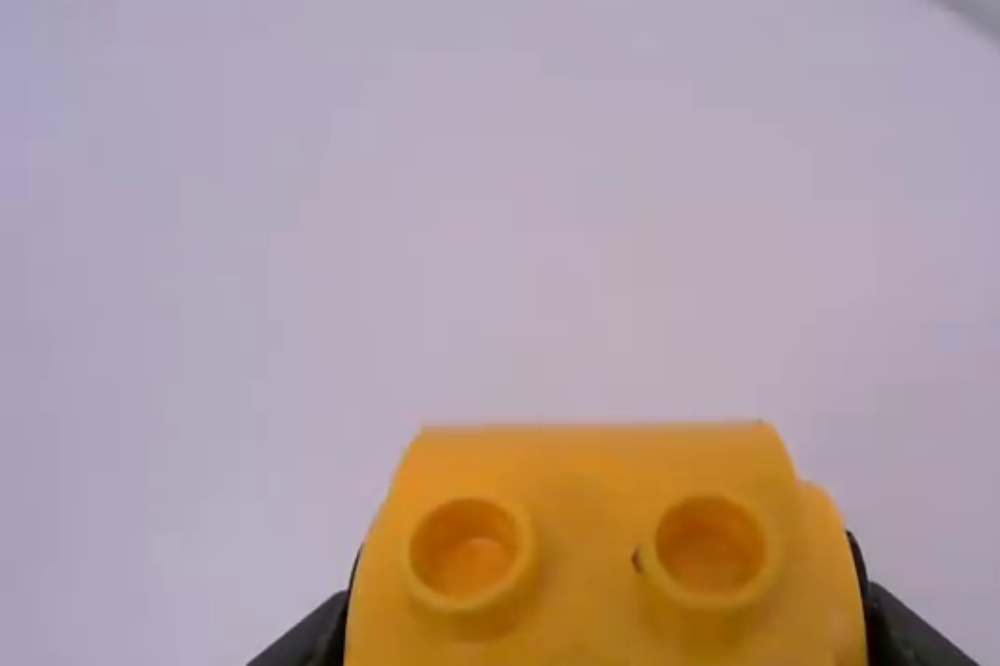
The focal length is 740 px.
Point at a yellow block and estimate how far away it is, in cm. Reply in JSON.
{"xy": [604, 614], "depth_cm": 6.7}
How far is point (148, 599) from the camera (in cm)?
20.2
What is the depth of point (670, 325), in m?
0.257
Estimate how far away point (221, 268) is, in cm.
24.6
